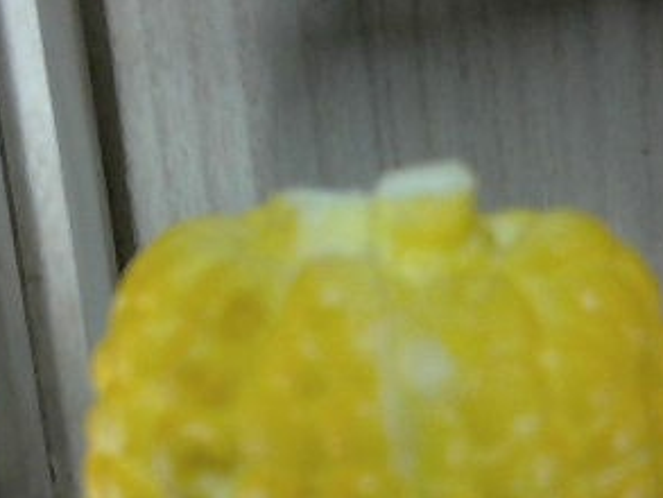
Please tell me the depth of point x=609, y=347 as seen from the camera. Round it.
~4 inches

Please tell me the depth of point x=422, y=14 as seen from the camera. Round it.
~8 inches

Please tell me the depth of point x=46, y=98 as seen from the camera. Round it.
~7 inches

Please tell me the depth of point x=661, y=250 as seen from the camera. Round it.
~9 inches

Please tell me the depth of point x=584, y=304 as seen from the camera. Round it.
~4 inches

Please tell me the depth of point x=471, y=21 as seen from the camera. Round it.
~8 inches

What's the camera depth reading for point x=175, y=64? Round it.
~8 inches

